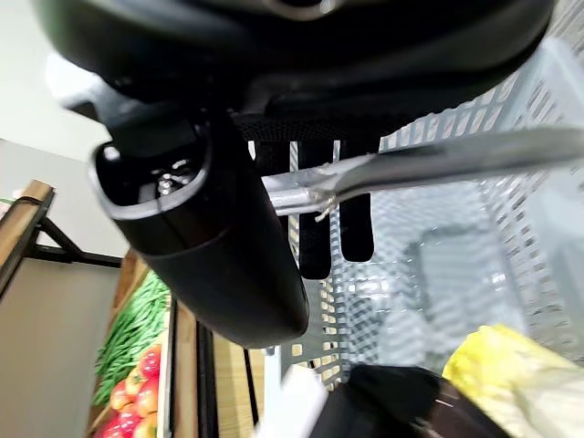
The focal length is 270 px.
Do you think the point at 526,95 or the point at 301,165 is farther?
the point at 526,95

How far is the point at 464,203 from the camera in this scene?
350 millimetres

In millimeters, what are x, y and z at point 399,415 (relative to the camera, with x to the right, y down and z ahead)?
(36, 63, 92)

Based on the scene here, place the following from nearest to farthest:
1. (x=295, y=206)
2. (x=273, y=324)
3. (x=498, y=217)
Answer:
(x=273, y=324), (x=295, y=206), (x=498, y=217)

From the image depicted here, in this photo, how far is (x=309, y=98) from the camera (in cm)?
5.1

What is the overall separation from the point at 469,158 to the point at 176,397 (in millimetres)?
576

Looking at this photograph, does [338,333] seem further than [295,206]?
Yes

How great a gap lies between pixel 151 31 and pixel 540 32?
6.5 centimetres

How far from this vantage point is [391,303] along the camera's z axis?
34.9 cm

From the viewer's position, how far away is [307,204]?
4.24 inches

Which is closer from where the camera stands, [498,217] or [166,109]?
[166,109]

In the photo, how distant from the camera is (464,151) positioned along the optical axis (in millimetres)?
98

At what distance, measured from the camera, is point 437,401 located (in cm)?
9.6

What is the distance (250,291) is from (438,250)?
341mm

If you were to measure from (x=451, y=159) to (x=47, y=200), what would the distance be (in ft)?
3.98

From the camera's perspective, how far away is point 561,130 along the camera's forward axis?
9.6 cm

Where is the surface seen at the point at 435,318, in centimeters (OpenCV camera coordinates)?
(16.6, 10.6, 31.9)

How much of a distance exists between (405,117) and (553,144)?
7.5cm

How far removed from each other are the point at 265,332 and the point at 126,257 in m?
1.14

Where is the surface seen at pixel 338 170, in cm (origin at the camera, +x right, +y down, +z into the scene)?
(1.7, -2.1, 10.1)

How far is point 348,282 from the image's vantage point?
378 mm

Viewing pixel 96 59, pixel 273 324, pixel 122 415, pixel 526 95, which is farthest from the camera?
pixel 122 415

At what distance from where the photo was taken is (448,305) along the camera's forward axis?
1.040 ft
